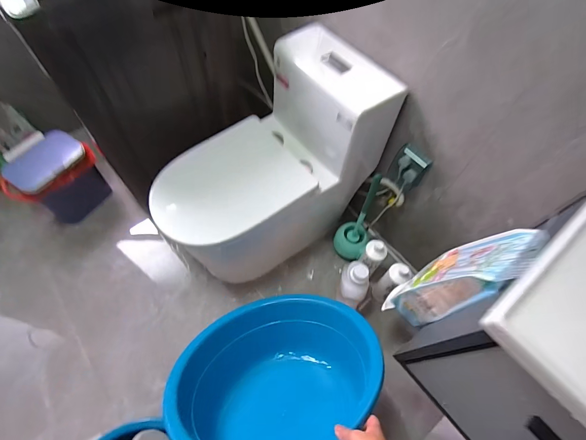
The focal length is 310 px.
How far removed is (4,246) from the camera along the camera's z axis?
1251 millimetres

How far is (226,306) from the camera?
3.880 ft

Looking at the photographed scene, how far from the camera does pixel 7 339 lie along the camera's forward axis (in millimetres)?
1102

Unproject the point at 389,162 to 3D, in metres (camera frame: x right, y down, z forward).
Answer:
(0.316, -0.189, 1.025)

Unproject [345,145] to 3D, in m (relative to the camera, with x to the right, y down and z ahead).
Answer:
(0.150, -0.212, 0.881)

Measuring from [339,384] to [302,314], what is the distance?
0.197 metres

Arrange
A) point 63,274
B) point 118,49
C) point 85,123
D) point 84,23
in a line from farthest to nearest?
point 63,274, point 85,123, point 118,49, point 84,23

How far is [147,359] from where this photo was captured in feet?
3.519

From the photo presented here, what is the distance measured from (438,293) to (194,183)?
77.5 cm

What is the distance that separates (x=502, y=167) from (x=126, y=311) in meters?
1.260

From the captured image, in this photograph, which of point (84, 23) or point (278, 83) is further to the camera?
point (278, 83)

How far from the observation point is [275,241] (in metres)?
1.156

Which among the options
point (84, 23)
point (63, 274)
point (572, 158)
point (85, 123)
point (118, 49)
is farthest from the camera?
point (63, 274)

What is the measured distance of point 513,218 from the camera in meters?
0.798

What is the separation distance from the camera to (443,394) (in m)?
0.631

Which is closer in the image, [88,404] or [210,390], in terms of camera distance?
[210,390]

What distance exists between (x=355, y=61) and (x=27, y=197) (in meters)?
1.236

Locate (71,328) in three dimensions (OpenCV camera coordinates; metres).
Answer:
(-0.825, 0.405, 1.161)

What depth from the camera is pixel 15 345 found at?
3.633 feet

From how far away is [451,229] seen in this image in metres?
1.007

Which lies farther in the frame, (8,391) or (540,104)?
(8,391)

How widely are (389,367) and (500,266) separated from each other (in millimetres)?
723

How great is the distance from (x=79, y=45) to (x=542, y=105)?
3.330ft
